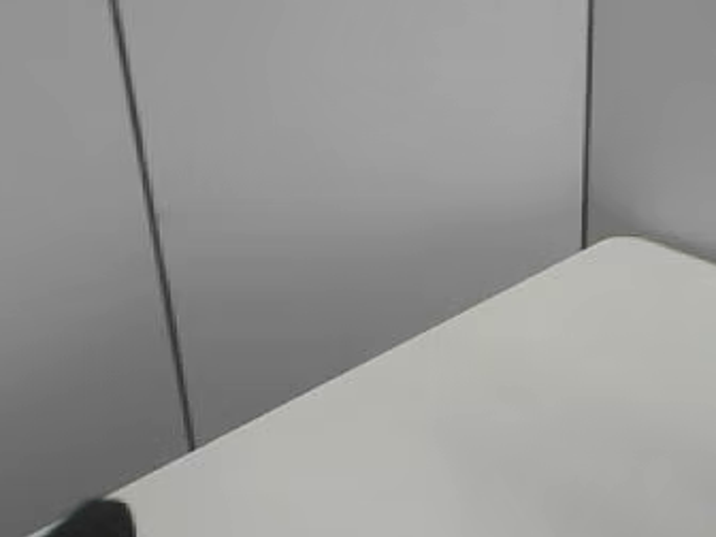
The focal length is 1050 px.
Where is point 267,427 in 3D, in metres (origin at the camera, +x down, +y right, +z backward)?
(0.091, -0.052, -0.609)

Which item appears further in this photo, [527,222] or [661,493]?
[527,222]

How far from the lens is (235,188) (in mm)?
657

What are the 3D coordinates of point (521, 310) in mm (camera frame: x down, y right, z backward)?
(29, 112, -715)

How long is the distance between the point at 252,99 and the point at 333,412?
196mm

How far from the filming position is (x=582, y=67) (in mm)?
810

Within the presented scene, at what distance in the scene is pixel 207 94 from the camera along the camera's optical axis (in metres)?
0.62

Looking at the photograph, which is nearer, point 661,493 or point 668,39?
point 661,493

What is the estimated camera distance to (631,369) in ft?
2.10

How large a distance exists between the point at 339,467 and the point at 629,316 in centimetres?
24.2

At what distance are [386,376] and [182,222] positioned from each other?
15.7 cm

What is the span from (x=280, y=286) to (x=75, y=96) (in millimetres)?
191

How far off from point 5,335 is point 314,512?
0.669 feet

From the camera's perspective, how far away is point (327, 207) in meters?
0.70

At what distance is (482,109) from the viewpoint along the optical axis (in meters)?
0.76

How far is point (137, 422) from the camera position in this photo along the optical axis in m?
0.67

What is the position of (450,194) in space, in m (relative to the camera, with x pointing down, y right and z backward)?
(-0.055, 0.069, -0.772)

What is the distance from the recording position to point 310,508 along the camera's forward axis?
0.55 m

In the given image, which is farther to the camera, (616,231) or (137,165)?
(616,231)

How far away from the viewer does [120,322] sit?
64.3cm

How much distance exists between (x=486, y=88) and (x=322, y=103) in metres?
0.14
